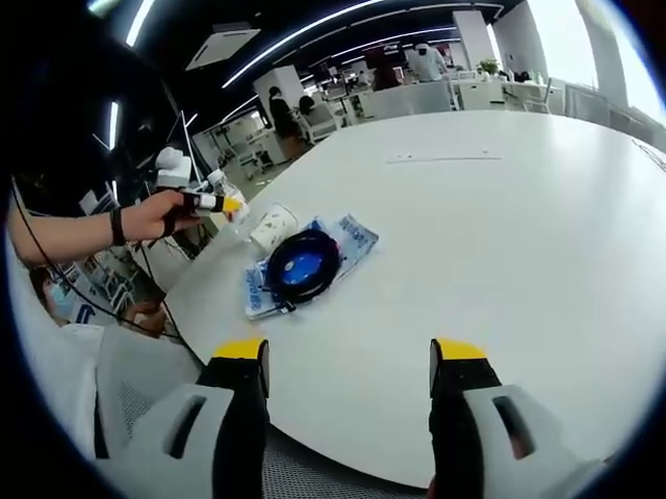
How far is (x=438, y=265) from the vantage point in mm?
253

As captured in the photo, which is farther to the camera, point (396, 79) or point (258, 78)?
point (258, 78)

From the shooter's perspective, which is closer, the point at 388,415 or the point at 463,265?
the point at 388,415

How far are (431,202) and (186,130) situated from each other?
2.171ft

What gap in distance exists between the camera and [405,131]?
0.72m

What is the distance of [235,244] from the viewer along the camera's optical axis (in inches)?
19.39

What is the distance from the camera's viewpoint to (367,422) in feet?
0.48

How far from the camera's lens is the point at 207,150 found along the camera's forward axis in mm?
4383

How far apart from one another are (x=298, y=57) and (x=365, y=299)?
230.10 inches

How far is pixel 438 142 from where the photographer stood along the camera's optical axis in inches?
21.56

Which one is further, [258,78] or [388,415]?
[258,78]

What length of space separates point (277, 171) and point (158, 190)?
397.2 cm

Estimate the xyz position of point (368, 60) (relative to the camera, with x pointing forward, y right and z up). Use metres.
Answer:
(2.484, 0.390, 2.796)

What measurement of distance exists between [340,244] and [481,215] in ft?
0.73

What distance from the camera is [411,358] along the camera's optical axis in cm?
18.3

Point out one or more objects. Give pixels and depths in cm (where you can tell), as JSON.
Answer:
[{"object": "cable coil", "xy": [302, 262]}, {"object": "paper cup", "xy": [273, 227], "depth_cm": 37.9}, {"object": "desk", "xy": [500, 239], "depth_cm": 24.0}]

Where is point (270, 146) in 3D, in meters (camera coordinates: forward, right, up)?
(4.001, -1.496, 1.988)

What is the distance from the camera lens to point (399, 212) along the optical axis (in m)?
0.36
